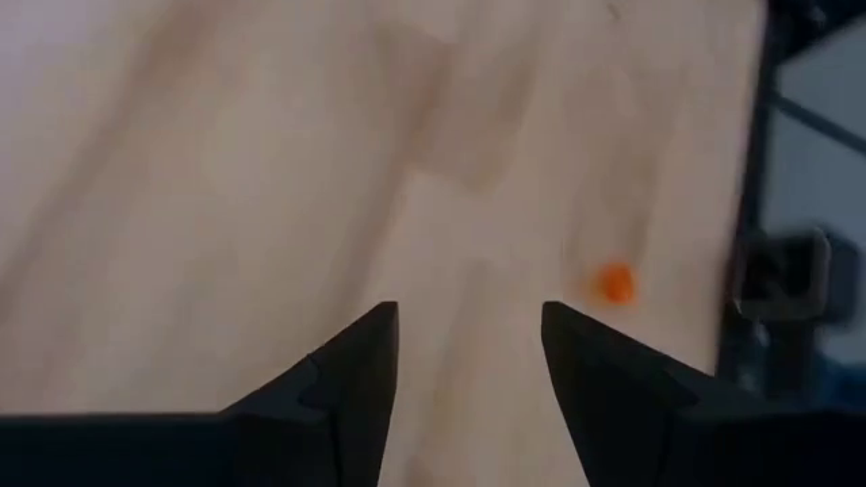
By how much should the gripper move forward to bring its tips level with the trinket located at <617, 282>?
12.5 cm
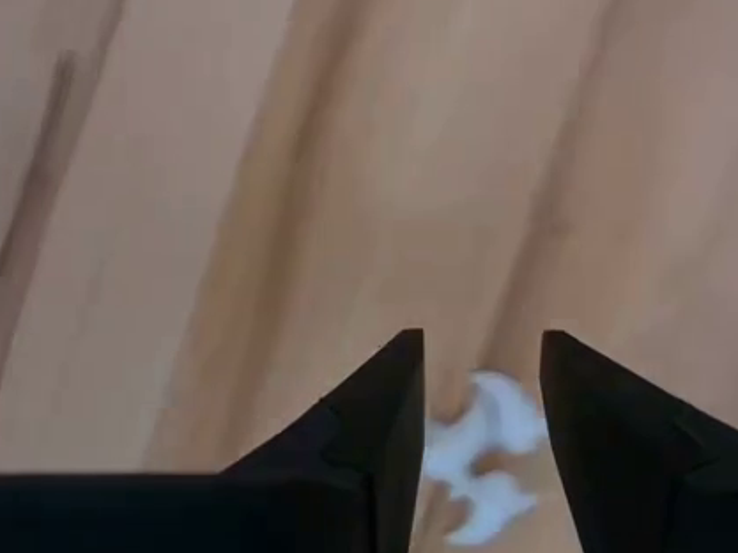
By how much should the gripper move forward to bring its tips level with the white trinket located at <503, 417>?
6.9 cm
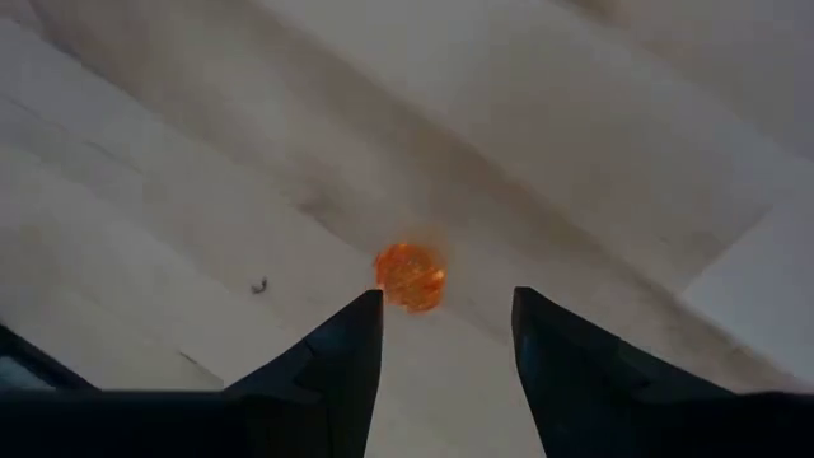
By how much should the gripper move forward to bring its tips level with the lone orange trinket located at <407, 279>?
2.6 cm
